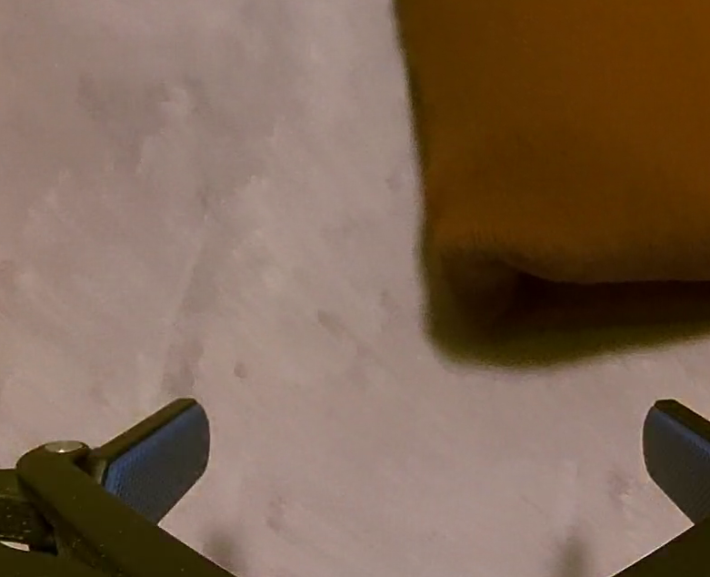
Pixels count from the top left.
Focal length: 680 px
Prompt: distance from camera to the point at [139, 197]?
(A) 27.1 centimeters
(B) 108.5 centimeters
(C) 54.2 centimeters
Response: A

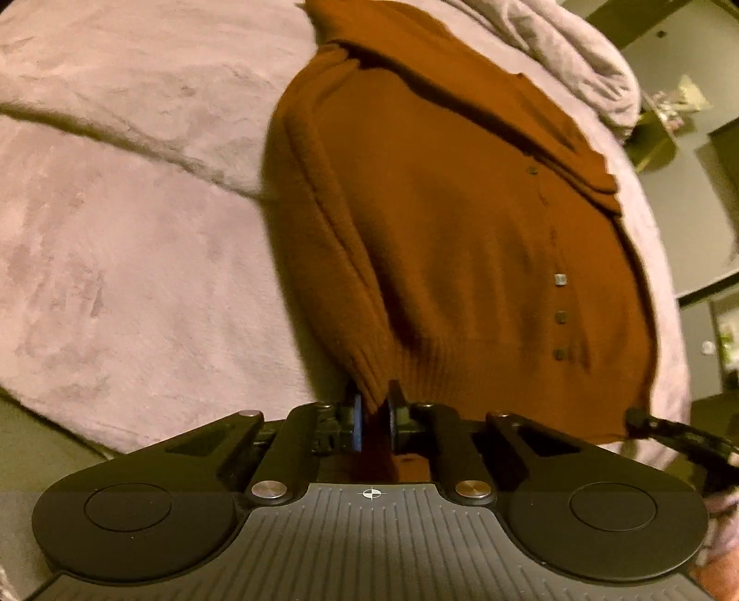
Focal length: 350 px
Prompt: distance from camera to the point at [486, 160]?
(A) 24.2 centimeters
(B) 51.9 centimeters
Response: A

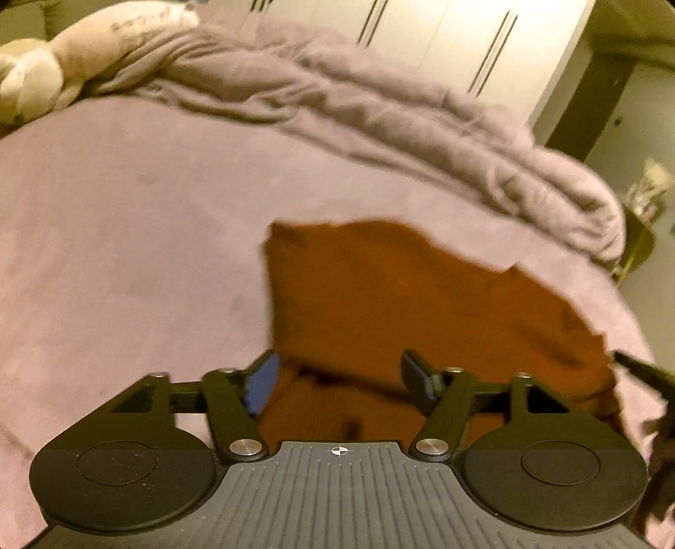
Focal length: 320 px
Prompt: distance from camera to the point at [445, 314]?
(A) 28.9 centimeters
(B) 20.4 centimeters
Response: A

